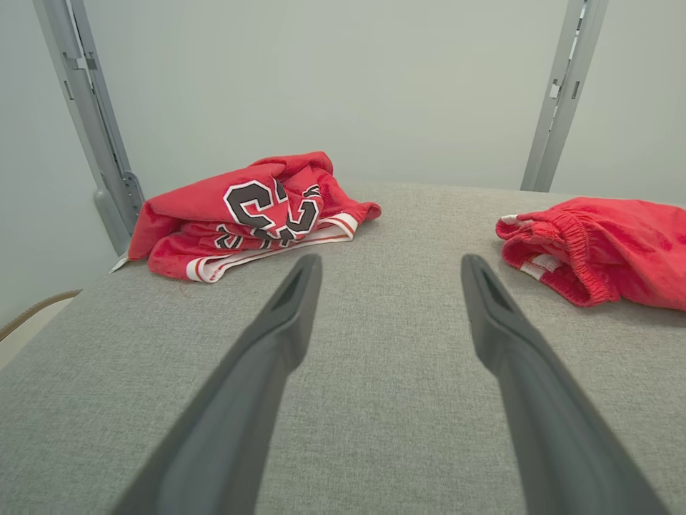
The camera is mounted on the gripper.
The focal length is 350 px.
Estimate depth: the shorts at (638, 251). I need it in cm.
25.3 centimeters.
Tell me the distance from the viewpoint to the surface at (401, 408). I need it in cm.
22.7 centimeters.
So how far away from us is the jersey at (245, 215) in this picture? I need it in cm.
32.3 centimeters.
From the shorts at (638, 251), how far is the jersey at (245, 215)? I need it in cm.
33.2 centimeters.
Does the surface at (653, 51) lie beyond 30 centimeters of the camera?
Yes.
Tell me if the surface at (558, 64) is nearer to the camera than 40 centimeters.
No.
